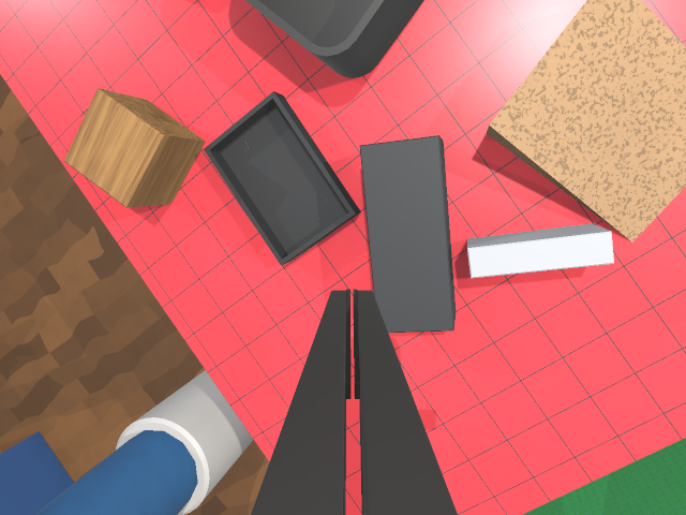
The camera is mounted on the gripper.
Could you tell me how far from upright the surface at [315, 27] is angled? 90 degrees
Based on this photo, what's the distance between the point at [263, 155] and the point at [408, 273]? 6 inches
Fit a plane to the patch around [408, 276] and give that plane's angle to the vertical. 90 degrees
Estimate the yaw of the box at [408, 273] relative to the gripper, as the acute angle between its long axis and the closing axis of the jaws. 85 degrees
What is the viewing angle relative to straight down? 16 degrees
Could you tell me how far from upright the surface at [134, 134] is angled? 90 degrees
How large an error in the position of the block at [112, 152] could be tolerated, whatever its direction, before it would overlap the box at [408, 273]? 5 inches
